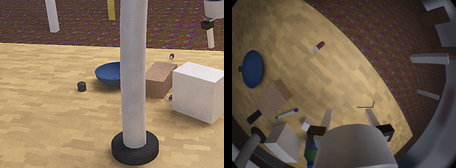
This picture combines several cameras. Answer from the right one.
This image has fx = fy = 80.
(1) the depth at the box @ (273, 98)? Tell me briefly.
Solution: About 0.154 metres.
(2) Compute the depth of the cube @ (306, 123) in camera coordinates. Answer in a sentence.
Solution: That's 0.202 metres.
(3) distance the hex key @ (372, 107) and the bottle @ (310, 153)
Answer in a sentence.
Solution: I'd say 0.241 metres.
(4) Estimate depth: the bottle @ (310, 153). Tell me briefly.
Solution: Approximately 0.158 metres.
